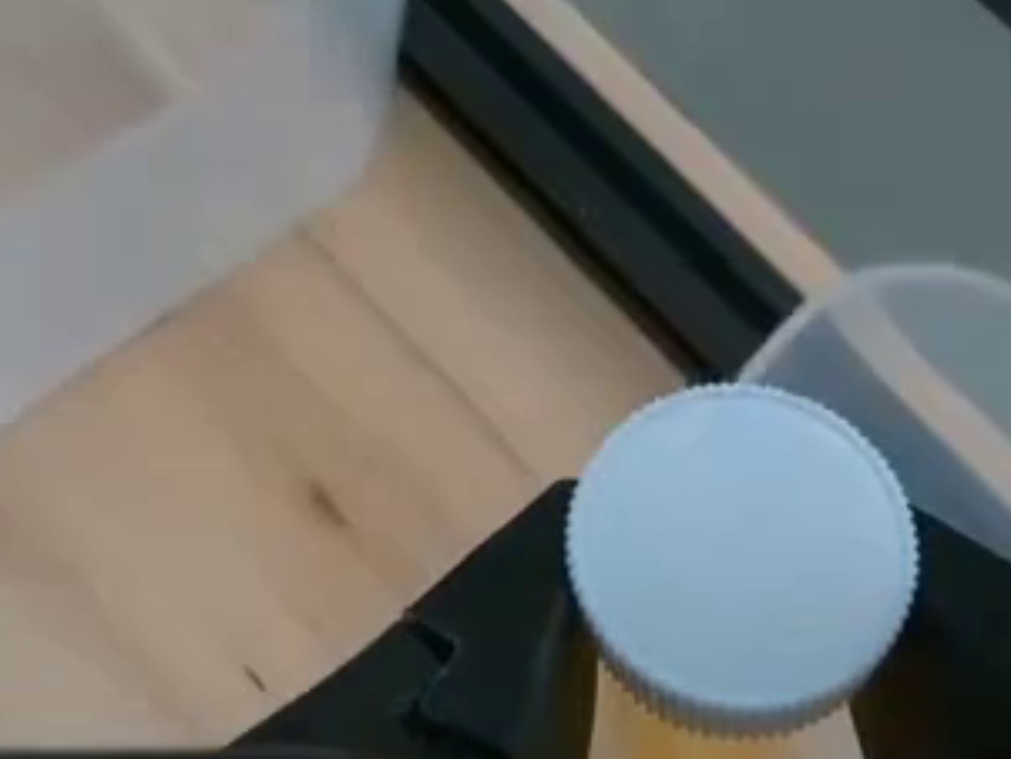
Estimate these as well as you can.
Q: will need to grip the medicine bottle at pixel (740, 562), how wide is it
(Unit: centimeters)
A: Approx. 2.5 centimeters.
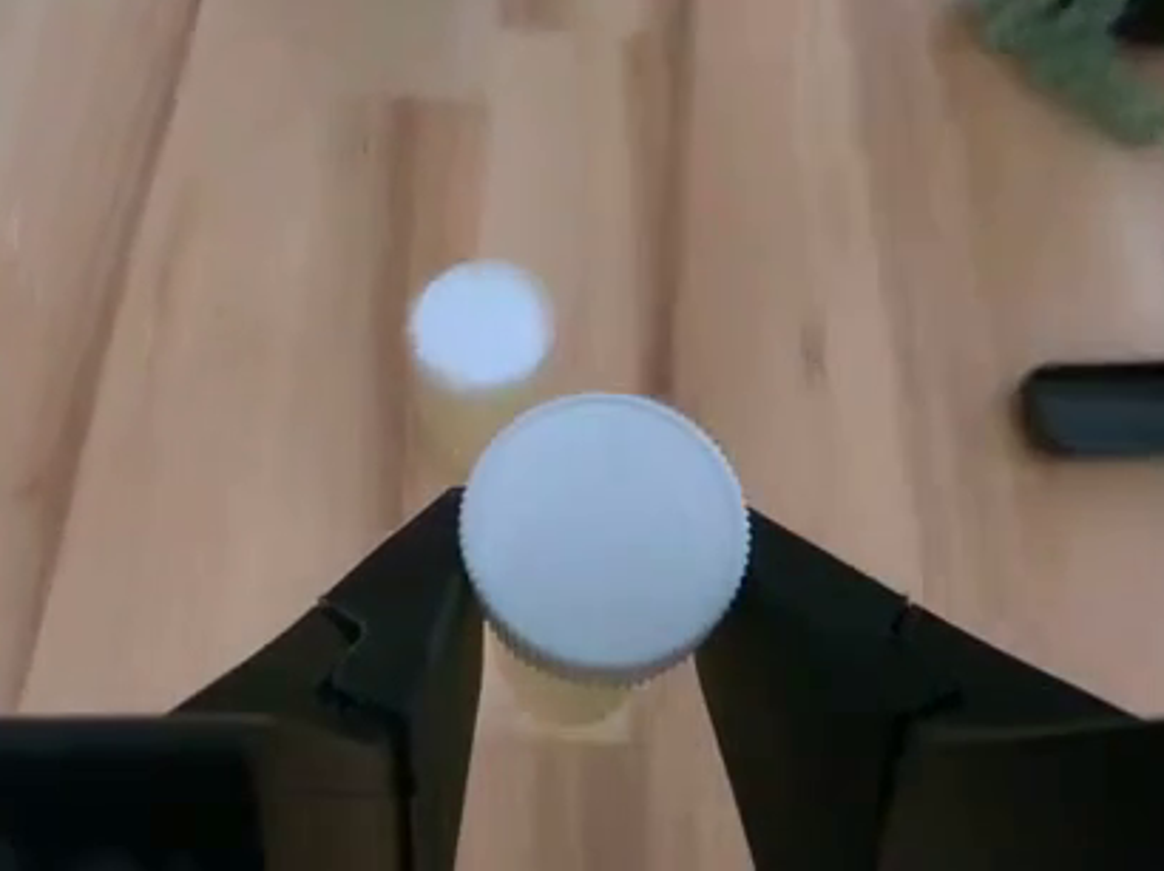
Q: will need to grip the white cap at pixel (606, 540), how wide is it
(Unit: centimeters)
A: Approx. 2.6 centimeters.
